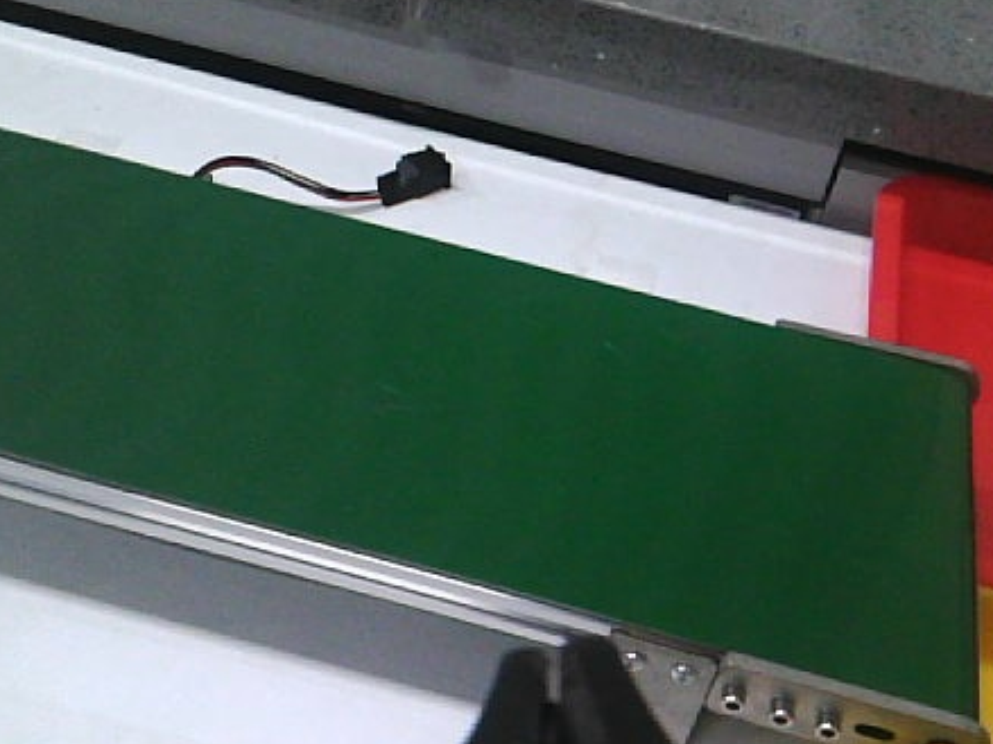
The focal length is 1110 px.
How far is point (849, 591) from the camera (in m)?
0.35
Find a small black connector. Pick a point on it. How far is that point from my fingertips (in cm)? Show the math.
Where the fingertips would meet: at (577, 734), depth ≈ 11.7 cm
Small black connector: at (424, 172), depth ≈ 56.3 cm
Forward = object depth - fingertip depth = 56.3 - 11.7 = 44.6 cm
Right of the fingertips ≈ -6.6 cm
Down from the fingertips ≈ -16.1 cm
Straight-line distance = √(forward² + right² + down²) = √(44.6² + (-6.6)² + (-16.1)²) = 47.9 cm
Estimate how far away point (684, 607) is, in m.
0.34
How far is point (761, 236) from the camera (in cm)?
57.9
